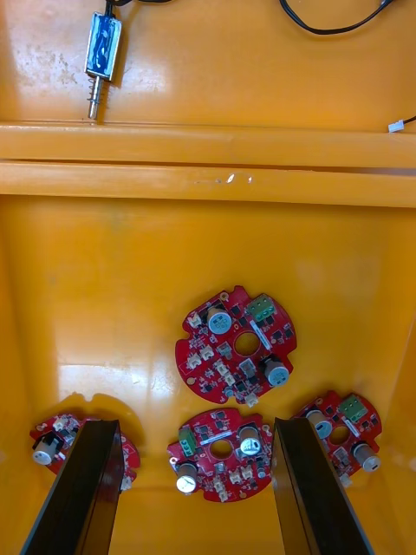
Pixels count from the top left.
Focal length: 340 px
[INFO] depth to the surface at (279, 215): 227 mm
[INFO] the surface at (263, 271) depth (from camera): 240 mm
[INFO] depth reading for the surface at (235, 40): 194 mm
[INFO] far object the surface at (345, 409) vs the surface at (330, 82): The surface at (345, 409)
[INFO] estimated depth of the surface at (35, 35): 191 mm
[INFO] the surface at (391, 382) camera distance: 277 mm
